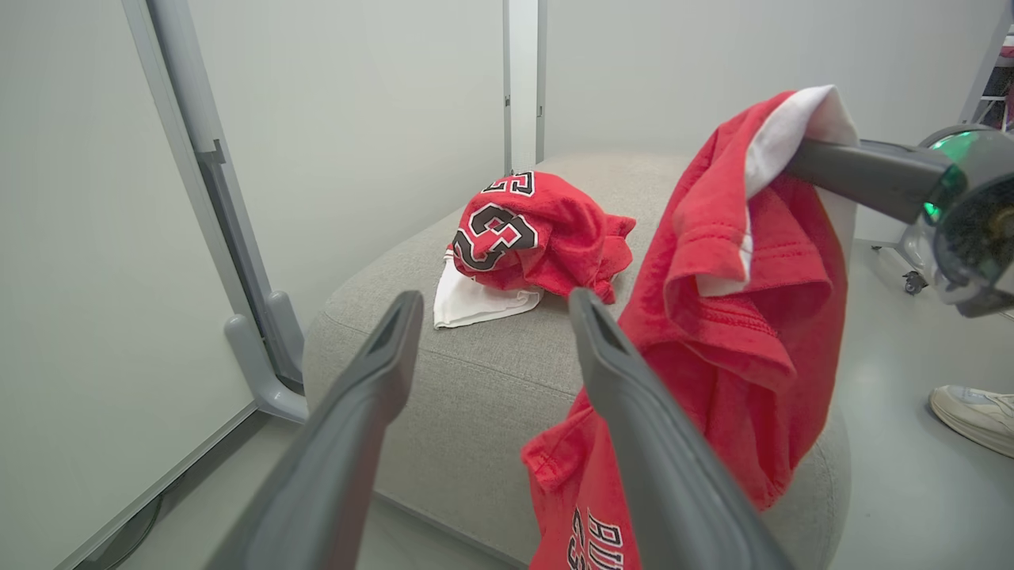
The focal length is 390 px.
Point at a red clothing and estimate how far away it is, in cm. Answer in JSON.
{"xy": [536, 238], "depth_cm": 33.5}
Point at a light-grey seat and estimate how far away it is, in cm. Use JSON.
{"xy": [497, 373], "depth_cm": 34.3}
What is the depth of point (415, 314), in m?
0.097
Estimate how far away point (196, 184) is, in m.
0.526
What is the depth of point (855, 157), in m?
0.148
